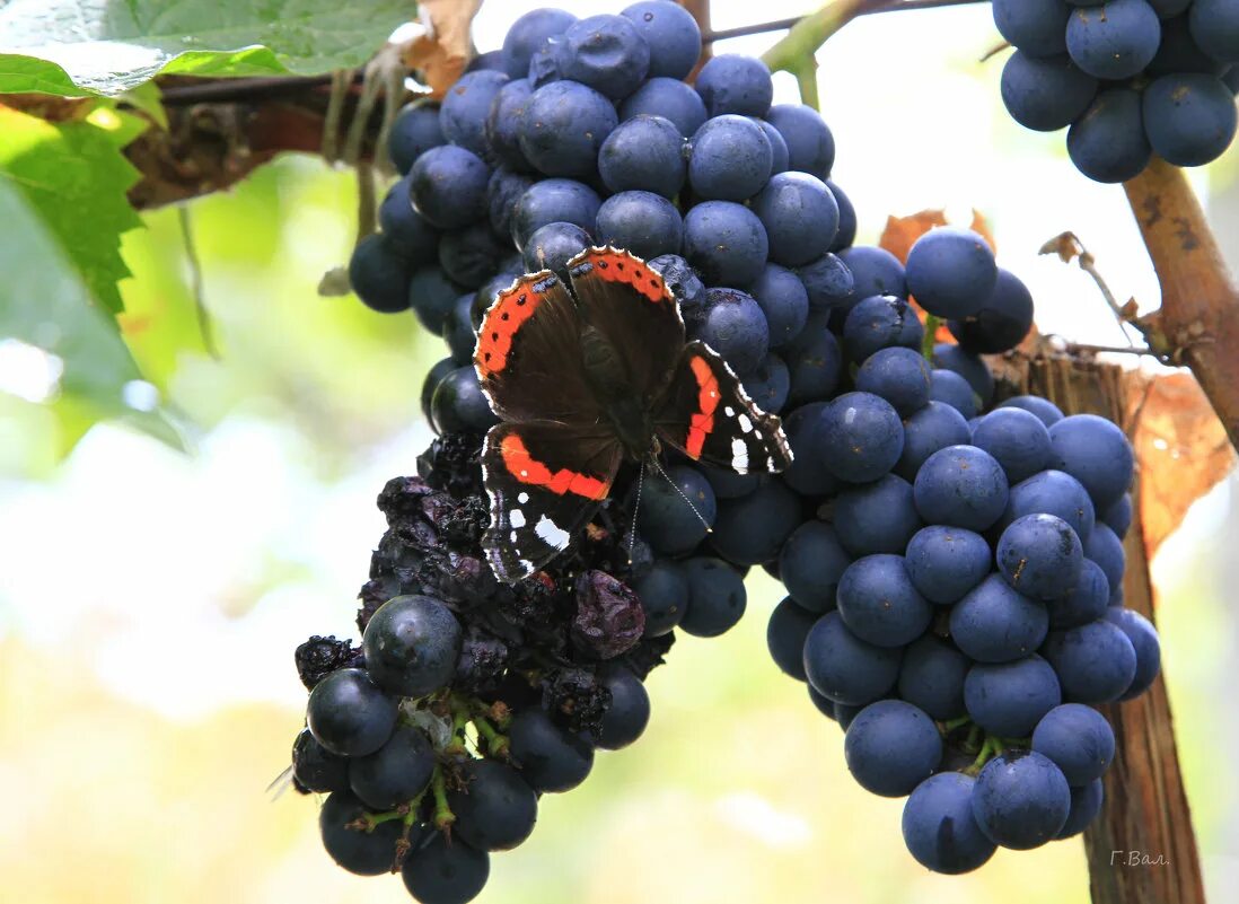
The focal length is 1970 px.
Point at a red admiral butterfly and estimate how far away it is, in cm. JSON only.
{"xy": [597, 402], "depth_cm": 33.5}
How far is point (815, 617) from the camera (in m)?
0.365
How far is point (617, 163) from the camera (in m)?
0.333
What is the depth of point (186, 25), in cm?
34.3
